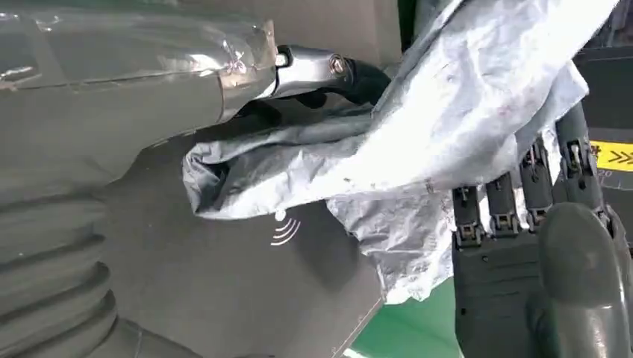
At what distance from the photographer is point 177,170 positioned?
196mm

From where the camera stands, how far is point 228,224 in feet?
0.753

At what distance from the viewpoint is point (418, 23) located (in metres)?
0.412

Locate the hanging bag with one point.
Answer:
(417,141)
